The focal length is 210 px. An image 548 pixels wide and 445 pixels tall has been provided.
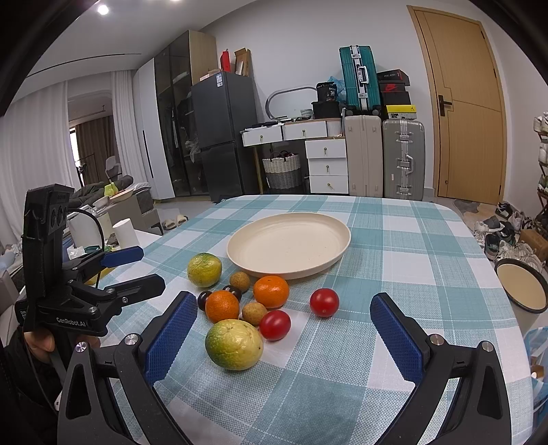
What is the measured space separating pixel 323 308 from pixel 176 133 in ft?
9.523

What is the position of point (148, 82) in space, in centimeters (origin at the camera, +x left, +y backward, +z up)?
(202.5, -198.5, 231.0)

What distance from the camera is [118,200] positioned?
976 millimetres

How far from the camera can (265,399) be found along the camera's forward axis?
132 mm

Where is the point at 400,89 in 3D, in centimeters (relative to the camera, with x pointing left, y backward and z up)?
(-96.4, -121.4, 122.3)

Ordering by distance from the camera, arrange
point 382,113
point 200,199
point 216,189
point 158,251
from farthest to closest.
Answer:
point 200,199, point 216,189, point 382,113, point 158,251

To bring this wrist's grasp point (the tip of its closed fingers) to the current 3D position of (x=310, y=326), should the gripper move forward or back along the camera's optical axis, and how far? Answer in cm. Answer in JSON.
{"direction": "forward", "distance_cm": 7.2}

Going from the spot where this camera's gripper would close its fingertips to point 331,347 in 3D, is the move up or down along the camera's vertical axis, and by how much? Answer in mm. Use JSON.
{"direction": "down", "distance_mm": 67}

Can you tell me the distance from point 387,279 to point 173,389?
274 mm

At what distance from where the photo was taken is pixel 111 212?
0.883m

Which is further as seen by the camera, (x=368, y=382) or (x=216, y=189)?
(x=216, y=189)

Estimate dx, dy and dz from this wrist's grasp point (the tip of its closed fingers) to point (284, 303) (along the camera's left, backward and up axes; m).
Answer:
(0.000, -0.096, -0.038)

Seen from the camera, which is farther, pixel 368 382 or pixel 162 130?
pixel 162 130

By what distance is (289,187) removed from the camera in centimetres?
193.1

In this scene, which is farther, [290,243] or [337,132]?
[337,132]

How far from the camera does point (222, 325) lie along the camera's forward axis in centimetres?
15.6

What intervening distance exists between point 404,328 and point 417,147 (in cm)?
168.9

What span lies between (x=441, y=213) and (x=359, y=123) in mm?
1326

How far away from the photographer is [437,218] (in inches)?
14.52

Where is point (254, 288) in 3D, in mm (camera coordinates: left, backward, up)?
(33, -226, -57)

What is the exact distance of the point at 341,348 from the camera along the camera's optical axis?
0.557 ft

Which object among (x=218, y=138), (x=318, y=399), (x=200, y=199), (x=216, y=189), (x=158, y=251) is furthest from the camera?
(x=200, y=199)

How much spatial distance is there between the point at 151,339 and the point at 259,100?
2.558 m

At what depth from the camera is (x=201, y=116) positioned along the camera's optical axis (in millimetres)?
1916

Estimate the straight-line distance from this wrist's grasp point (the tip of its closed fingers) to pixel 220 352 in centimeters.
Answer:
7.6

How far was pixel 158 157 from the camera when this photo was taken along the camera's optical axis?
257.9cm

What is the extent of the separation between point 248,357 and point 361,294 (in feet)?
0.484
